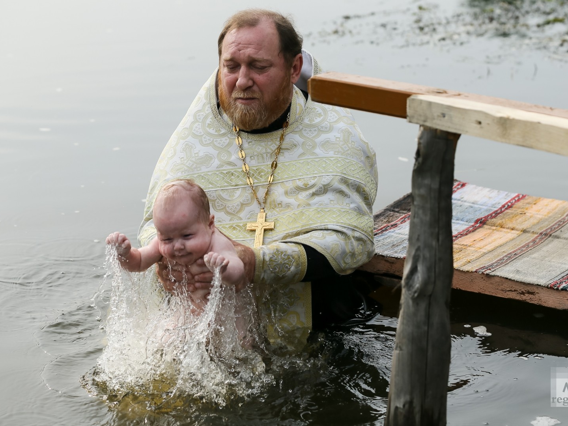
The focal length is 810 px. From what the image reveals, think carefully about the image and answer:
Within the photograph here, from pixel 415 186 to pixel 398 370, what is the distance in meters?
0.82

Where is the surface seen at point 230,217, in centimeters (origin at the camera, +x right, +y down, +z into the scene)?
(-32, 3, 481)

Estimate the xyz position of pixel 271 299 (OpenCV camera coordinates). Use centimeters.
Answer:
(-7, 50, 465)

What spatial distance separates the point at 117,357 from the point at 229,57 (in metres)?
1.84

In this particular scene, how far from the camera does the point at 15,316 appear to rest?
18.6ft

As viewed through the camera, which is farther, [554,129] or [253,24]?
[253,24]

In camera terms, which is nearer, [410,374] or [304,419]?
[410,374]

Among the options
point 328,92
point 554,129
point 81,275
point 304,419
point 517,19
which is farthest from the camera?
point 517,19

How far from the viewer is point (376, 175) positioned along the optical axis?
5.16m

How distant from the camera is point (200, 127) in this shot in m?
5.04

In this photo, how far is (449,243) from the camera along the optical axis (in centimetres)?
336

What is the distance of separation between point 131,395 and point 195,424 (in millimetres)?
452

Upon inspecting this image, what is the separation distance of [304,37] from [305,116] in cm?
881

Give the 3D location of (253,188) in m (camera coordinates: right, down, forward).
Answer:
(-0.18, -0.14, 4.83)

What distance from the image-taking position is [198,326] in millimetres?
4257

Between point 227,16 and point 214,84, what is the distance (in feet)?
35.7

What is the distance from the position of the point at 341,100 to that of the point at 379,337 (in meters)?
2.16

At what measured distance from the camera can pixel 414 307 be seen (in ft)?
11.1

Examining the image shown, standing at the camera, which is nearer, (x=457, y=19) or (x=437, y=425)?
(x=437, y=425)

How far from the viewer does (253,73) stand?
186 inches

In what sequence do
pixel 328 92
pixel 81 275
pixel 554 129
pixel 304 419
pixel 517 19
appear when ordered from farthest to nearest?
1. pixel 517 19
2. pixel 81 275
3. pixel 304 419
4. pixel 328 92
5. pixel 554 129

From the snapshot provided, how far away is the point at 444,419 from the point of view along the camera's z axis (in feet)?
11.8

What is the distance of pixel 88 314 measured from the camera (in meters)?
5.61
